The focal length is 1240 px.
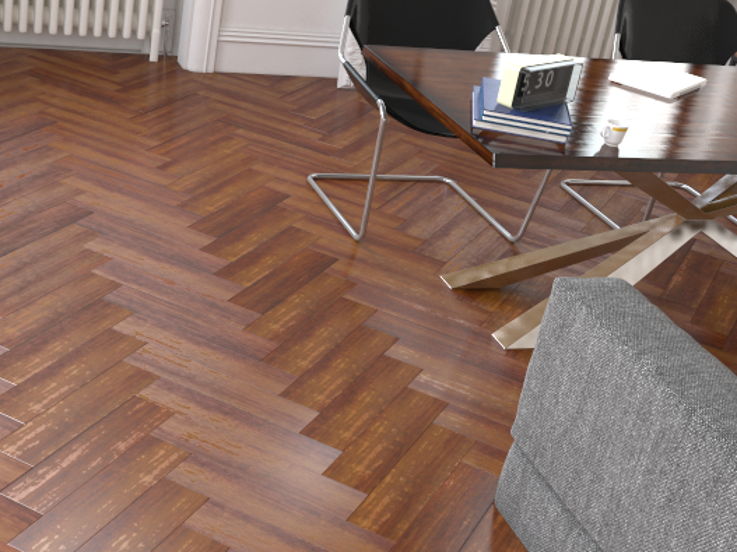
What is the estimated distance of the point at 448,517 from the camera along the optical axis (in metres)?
3.11

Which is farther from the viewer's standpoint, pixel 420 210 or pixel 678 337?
pixel 420 210

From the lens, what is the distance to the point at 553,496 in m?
2.96

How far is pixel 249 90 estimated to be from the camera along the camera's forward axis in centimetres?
603

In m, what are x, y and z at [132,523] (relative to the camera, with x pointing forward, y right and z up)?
(2.85, -0.55, -0.58)

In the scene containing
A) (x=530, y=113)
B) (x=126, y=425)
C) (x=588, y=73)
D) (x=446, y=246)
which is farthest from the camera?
(x=446, y=246)

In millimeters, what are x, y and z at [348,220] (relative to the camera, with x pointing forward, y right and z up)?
(4749, -77, 214)

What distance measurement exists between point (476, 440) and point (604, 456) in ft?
2.46

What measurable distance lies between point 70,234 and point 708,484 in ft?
8.16

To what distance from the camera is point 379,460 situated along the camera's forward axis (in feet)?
10.8

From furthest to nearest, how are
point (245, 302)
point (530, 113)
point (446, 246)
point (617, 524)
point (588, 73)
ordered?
point (446, 246)
point (588, 73)
point (245, 302)
point (530, 113)
point (617, 524)

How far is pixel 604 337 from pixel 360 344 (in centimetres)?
123

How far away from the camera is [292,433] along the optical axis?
3.32 m

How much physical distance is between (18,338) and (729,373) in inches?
76.8

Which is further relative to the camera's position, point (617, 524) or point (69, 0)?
point (69, 0)

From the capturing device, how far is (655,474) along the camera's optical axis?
259cm

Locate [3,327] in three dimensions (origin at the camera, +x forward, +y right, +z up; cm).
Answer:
(355, -107, -15)

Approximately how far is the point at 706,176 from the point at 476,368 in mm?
2584

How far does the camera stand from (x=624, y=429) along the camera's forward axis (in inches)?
106

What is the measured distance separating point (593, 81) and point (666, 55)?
47.7 inches

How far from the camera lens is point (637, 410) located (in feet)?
8.69

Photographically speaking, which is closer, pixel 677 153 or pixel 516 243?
pixel 677 153

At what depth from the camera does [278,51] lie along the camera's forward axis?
6290 mm
